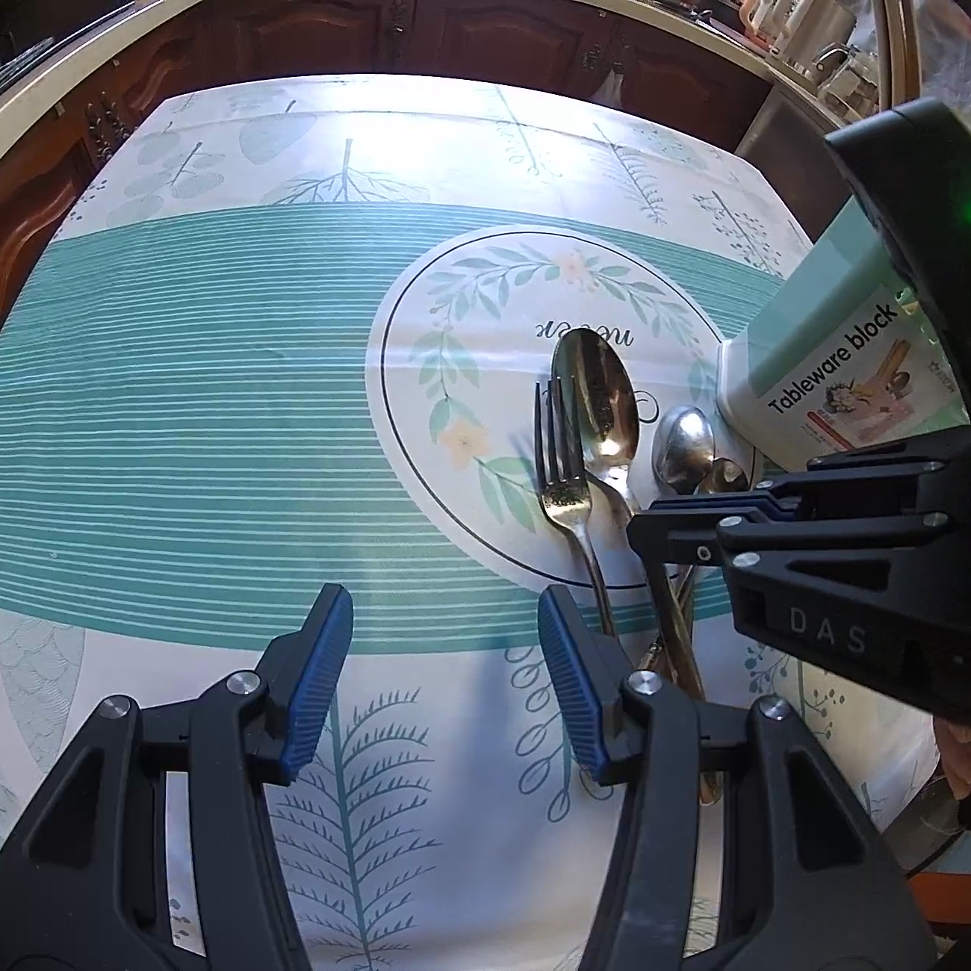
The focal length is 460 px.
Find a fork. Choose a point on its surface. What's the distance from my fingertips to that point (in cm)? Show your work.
Where the fingertips would meet: pixel (449, 596), depth ~ 13.1 cm
Fork: pixel (564, 494), depth ~ 17.7 cm
Forward = object depth - fingertip depth = 17.7 - 13.1 = 4.6 cm
Right of the fingertips ~ 4.5 cm
Down from the fingertips ~ -2.8 cm
Total distance = sqrt(forward**2 + right**2 + down**2) = sqrt(4.6**2 + 4.5**2 + (-2.8)**2) = 7.0 cm
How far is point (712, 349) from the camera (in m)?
0.232
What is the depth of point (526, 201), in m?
0.253
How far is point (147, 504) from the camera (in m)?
0.163
